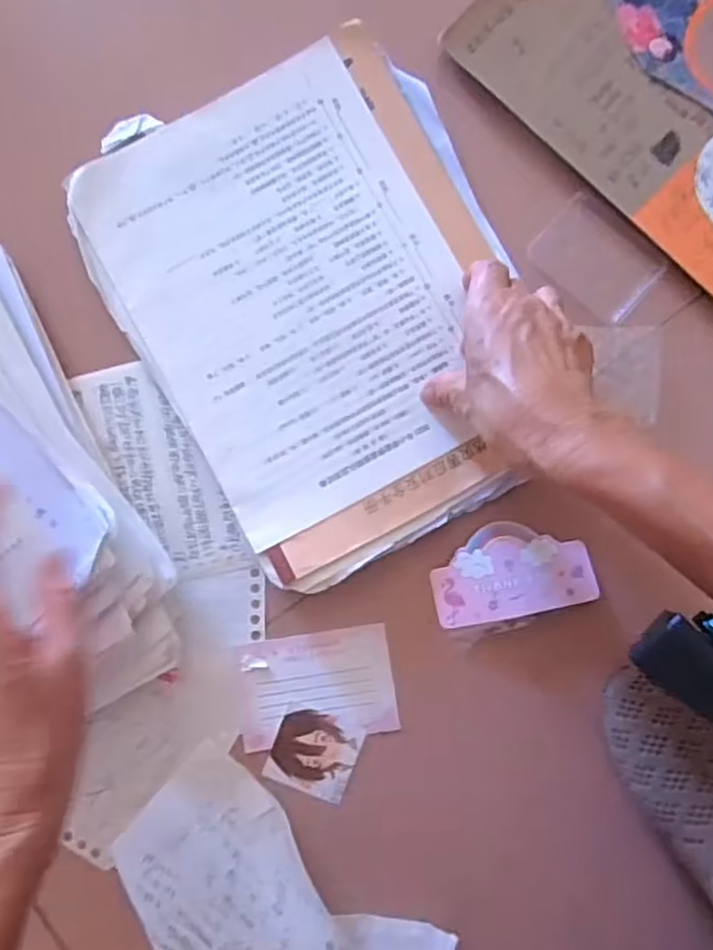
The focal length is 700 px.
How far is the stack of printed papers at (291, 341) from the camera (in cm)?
43.0
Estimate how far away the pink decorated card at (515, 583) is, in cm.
42.0
